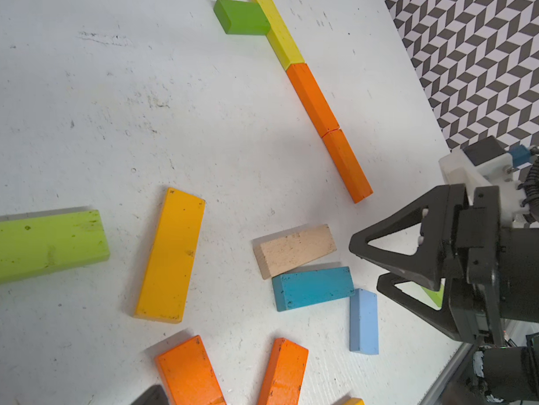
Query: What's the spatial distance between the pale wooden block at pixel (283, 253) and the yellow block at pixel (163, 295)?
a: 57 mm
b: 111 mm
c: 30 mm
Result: b
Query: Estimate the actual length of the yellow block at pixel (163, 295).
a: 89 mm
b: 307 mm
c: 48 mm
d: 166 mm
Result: a
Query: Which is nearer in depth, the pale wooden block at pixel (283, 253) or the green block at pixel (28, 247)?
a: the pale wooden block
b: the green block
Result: b
